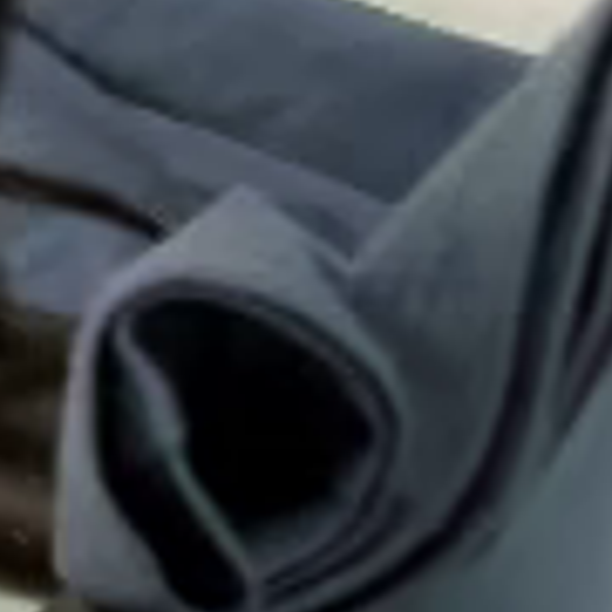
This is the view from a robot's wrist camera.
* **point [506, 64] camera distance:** 43 centimeters
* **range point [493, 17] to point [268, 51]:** 7 centimeters
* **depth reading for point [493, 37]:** 43 centimeters
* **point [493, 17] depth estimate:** 43 centimeters
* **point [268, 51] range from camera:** 47 centimeters
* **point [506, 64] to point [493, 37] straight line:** 1 centimeter
